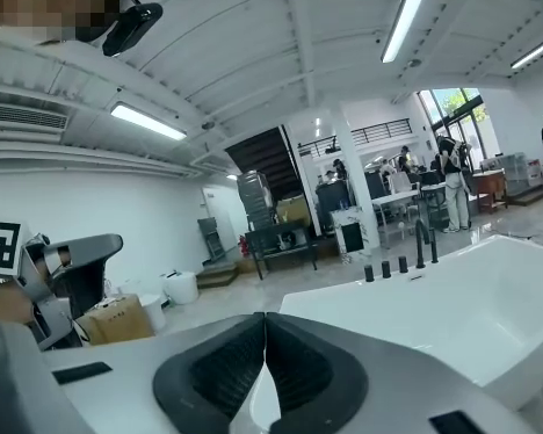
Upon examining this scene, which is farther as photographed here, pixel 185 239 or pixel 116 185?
pixel 185 239

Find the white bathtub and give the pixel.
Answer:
(460, 295)

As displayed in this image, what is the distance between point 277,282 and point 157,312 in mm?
1817

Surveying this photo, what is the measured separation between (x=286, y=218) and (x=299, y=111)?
200.3 cm

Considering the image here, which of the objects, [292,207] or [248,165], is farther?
[248,165]

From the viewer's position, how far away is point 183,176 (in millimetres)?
4063

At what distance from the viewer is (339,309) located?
72.1 cm

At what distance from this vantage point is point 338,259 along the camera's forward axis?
2841mm

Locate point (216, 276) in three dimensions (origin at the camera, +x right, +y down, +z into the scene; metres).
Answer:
(-1.138, 1.231, 3.373)

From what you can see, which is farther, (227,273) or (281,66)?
(227,273)

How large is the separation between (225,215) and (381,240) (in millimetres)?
4306

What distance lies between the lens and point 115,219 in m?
2.300

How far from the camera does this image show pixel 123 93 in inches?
56.54

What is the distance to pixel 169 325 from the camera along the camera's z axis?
1937 mm

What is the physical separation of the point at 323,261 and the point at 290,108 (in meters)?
2.881

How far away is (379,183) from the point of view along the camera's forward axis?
3.015 m

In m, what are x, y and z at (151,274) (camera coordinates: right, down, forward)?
(-2.149, 1.009, 2.637)

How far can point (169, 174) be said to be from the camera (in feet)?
11.976
